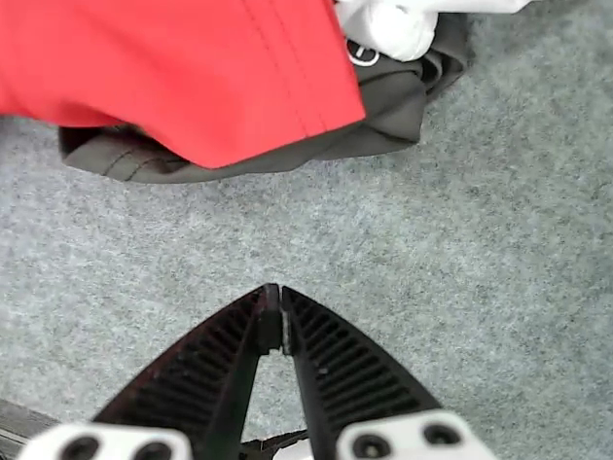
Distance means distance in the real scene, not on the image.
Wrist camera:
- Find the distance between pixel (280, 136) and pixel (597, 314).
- Around 20.2 cm, point to point.
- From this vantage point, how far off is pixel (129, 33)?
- About 10.9 cm from the camera.
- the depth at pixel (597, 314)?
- 23.3 cm.
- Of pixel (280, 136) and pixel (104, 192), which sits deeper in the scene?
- Probably pixel (104, 192).
